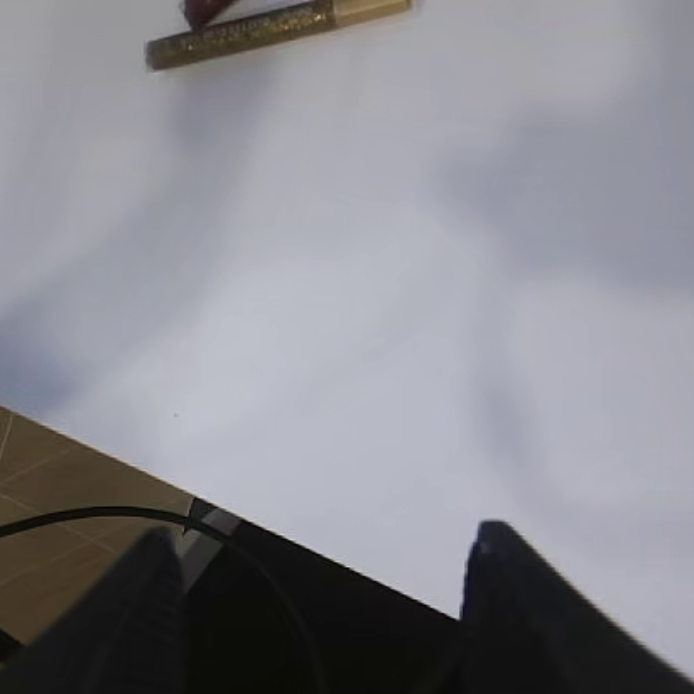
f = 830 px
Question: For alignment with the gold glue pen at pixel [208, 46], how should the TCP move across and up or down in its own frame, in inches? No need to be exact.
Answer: 2 inches to the left, then 2 inches up

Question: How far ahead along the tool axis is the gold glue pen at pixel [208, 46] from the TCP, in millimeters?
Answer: About 316 millimeters

